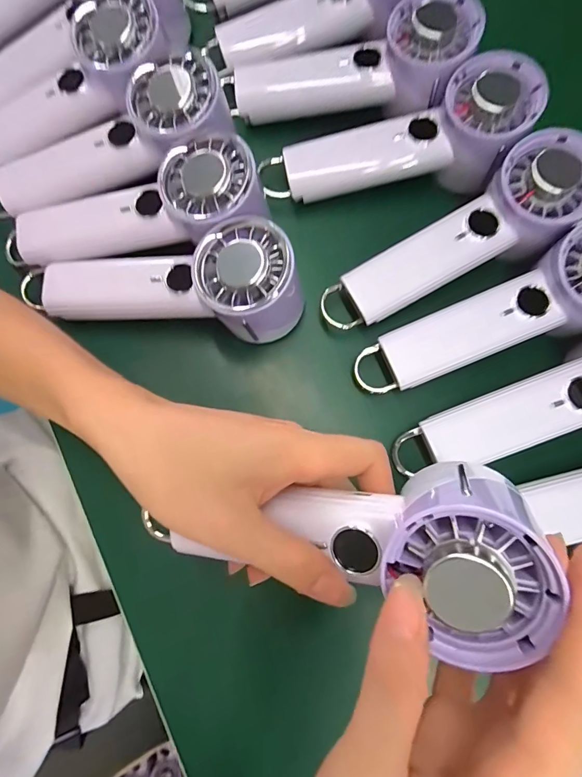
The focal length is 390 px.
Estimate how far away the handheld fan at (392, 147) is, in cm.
28.1
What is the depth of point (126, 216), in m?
0.26
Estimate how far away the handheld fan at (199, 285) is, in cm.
25.9
